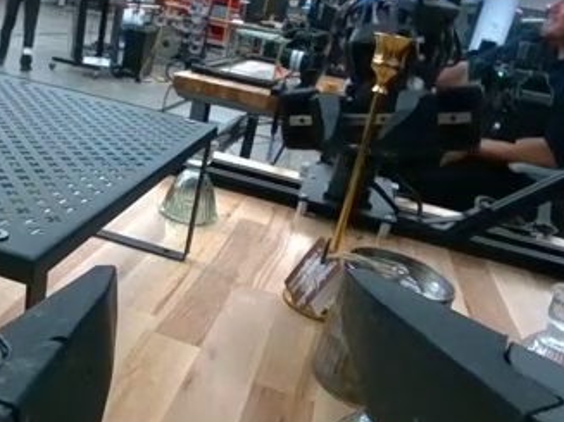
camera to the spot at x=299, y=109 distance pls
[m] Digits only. 0.572
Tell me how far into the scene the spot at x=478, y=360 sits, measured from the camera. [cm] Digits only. 7.4
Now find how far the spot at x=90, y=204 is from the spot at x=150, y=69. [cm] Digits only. 457.2
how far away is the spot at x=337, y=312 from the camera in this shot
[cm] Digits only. 41.0
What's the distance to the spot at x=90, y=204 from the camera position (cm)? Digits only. 27.4
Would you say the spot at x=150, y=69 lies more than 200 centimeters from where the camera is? yes
